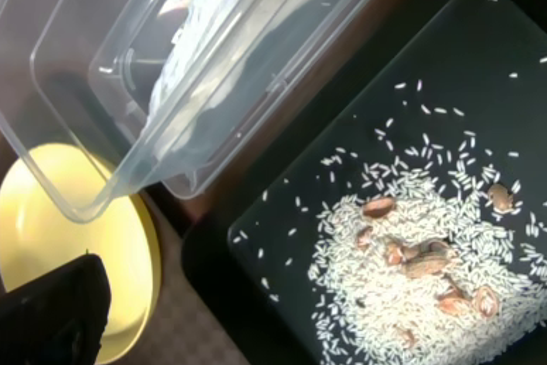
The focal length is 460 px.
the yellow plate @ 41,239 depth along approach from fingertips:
25.8 cm
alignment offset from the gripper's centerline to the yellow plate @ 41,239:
26.0 cm to the left, then 19.0 cm down
